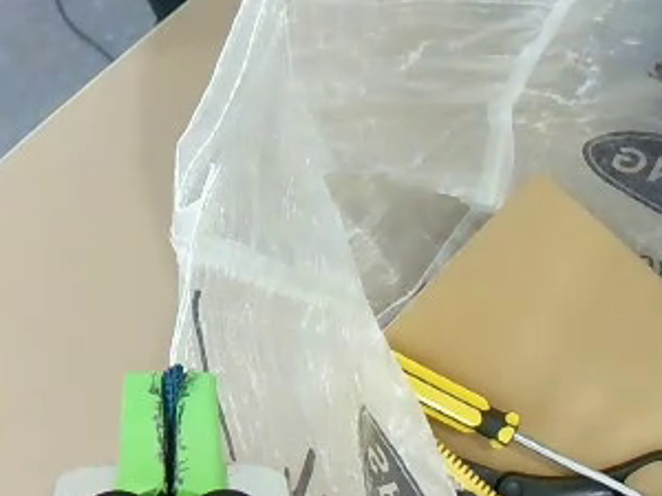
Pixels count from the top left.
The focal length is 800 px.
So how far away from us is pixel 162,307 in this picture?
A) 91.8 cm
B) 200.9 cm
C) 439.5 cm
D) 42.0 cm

D) 42.0 cm

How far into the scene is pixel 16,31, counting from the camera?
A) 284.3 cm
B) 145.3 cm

B) 145.3 cm

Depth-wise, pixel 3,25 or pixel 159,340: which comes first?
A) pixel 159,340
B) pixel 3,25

A) pixel 159,340

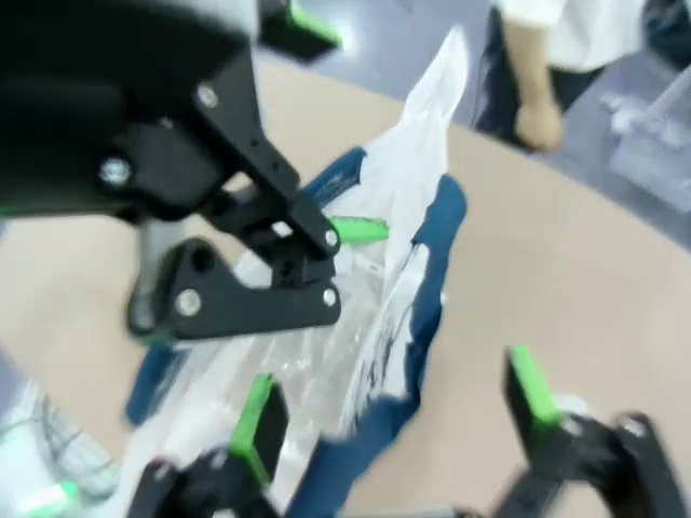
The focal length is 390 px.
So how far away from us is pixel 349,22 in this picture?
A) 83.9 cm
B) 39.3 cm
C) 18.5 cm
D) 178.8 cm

D) 178.8 cm

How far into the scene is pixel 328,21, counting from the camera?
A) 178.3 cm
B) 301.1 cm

A) 178.3 cm

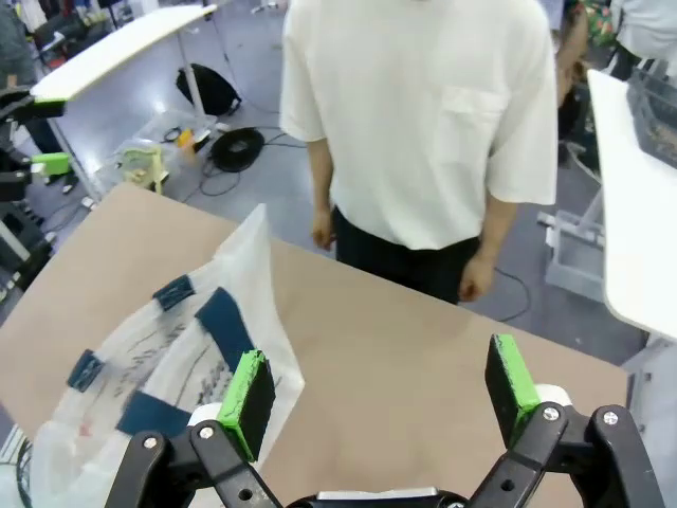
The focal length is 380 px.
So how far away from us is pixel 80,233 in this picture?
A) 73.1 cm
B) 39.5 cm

A) 73.1 cm

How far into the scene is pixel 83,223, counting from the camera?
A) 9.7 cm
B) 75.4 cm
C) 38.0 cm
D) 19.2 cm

B) 75.4 cm

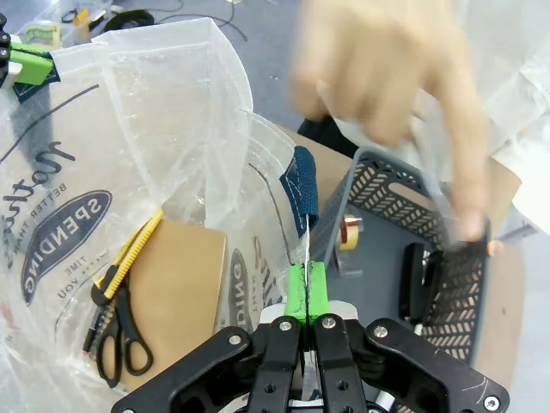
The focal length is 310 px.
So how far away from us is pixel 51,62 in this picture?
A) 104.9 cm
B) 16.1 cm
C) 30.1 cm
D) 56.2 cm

B) 16.1 cm

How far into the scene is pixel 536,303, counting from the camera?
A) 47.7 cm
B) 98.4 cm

B) 98.4 cm

